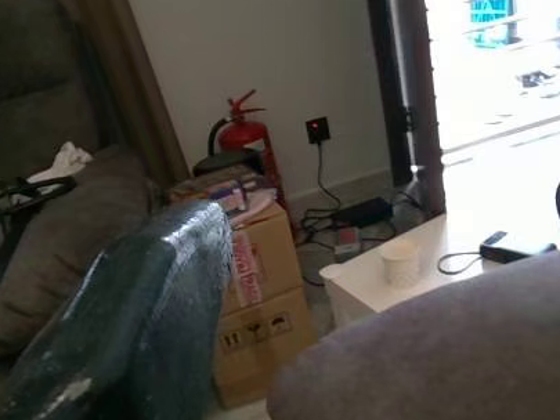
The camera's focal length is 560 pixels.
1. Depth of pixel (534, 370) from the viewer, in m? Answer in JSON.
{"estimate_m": 0.398}
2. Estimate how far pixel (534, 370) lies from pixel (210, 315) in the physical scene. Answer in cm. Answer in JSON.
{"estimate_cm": 38.6}
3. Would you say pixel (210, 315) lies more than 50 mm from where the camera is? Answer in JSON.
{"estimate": true}
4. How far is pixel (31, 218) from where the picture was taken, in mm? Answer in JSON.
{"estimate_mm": 998}
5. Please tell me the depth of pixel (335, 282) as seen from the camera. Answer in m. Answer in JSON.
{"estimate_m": 0.965}
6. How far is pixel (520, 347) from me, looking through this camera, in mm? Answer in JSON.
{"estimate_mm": 414}
